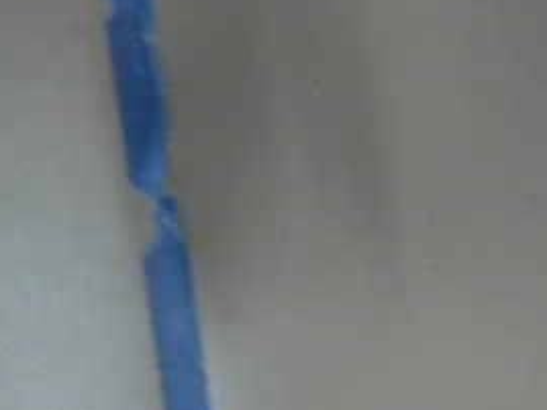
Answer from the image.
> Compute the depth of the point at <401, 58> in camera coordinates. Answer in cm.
Its depth is about 19.0 cm.
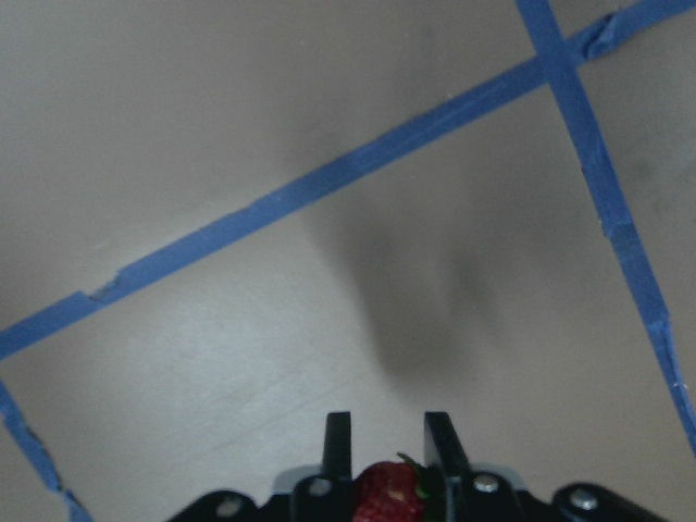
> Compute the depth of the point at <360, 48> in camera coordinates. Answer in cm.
Its depth is about 17.4 cm.
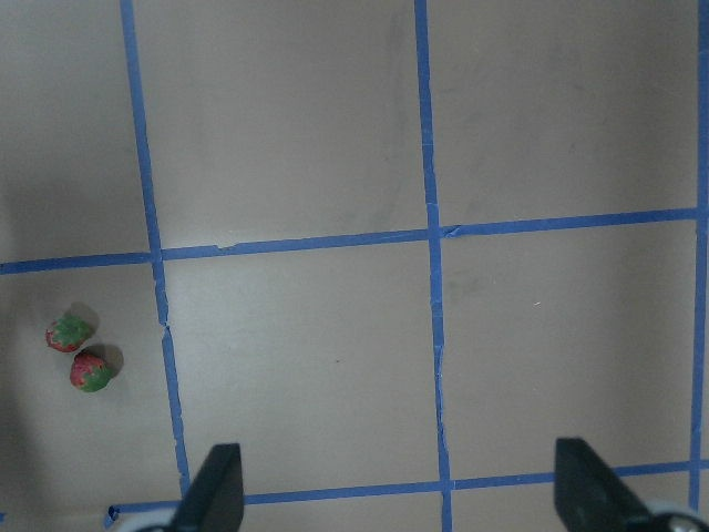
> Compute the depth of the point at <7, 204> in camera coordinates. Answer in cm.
Its depth is about 44.5 cm.
